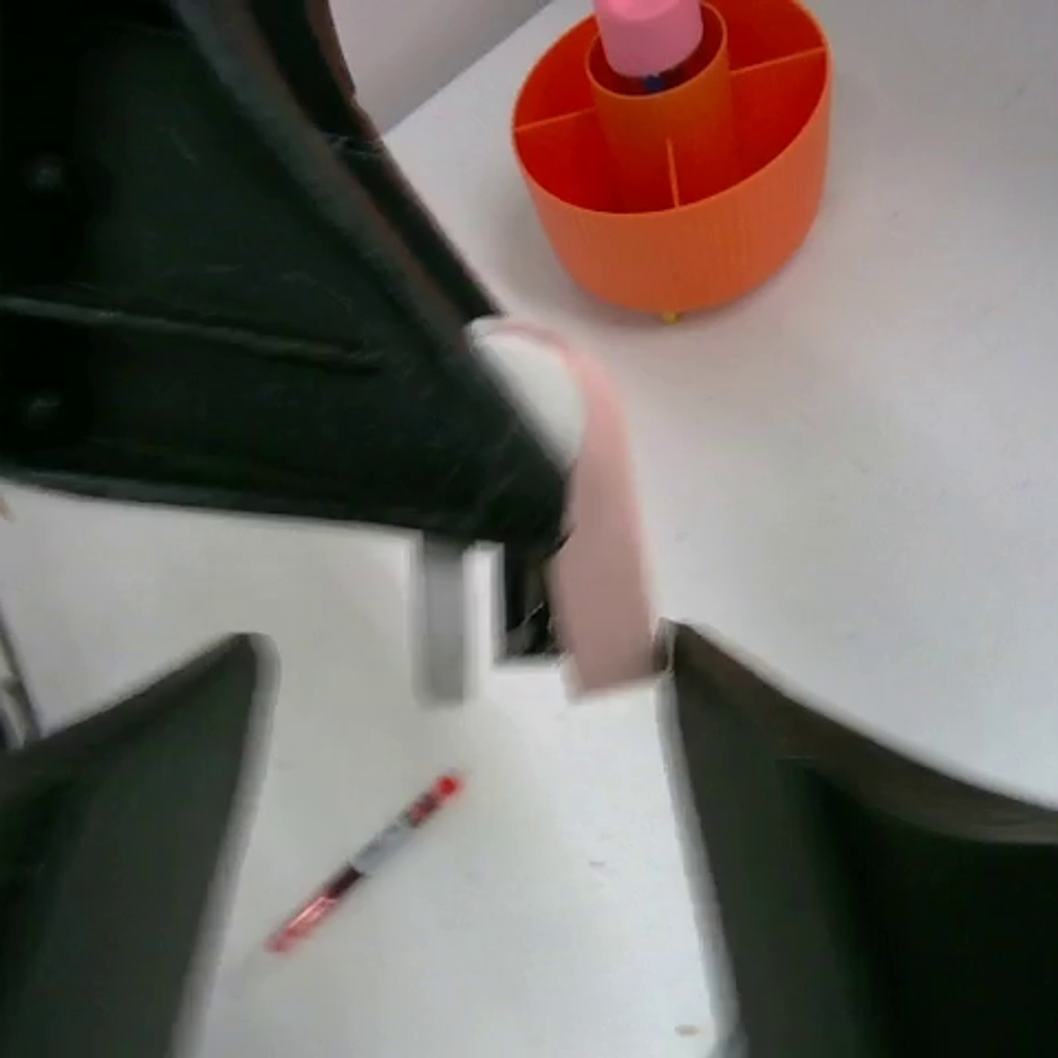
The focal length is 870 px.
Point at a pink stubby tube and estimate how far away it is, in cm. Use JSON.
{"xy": [646, 31], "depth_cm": 35.4}
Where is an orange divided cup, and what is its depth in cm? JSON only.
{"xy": [677, 155], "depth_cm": 39.3}
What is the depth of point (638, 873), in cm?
36.5
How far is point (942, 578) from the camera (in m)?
0.372
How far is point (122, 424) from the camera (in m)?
0.121
